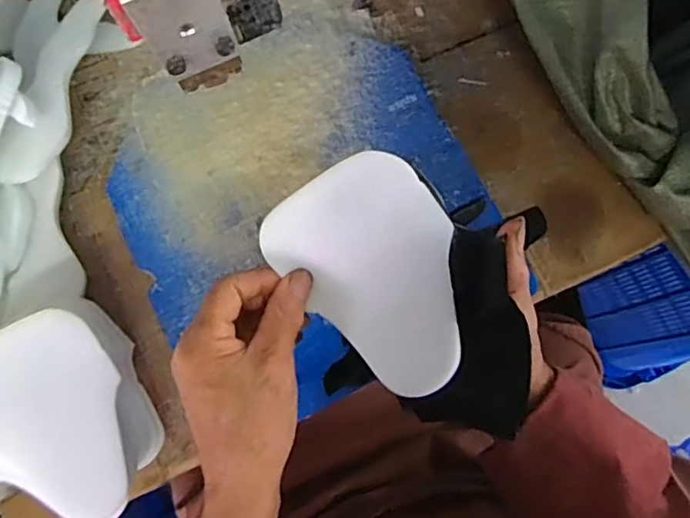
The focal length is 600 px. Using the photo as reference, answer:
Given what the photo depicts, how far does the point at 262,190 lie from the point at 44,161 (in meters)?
0.177

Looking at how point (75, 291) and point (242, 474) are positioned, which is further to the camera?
point (75, 291)

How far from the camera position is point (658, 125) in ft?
1.578

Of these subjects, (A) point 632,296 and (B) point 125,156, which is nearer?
(B) point 125,156

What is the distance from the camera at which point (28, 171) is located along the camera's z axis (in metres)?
0.484

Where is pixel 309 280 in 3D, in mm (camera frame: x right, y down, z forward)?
(-22, 13, 364)

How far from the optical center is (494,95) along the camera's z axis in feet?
1.783

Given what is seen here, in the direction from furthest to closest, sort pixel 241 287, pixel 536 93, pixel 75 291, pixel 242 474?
pixel 536 93, pixel 75 291, pixel 241 287, pixel 242 474

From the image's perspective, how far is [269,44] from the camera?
55.1cm

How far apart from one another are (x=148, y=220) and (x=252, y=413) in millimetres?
261

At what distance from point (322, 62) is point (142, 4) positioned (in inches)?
13.35

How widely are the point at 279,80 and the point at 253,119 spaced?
4.5cm

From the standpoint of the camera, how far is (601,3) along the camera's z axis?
1.499 ft

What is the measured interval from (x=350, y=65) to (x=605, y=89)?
8.59 inches

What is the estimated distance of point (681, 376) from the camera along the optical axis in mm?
1149

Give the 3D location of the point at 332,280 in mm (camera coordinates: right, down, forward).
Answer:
(-7, 13, 353)

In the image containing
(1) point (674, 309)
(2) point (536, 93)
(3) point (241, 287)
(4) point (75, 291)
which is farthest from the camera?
(1) point (674, 309)

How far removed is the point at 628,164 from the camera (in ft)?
1.609

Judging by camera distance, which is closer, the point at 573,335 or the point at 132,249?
the point at 132,249

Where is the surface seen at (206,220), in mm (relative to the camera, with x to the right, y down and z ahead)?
(-121, -34, 523)

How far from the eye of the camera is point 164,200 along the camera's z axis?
0.521 metres

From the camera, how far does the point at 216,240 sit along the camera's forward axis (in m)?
0.521

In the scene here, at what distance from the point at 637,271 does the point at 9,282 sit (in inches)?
32.48
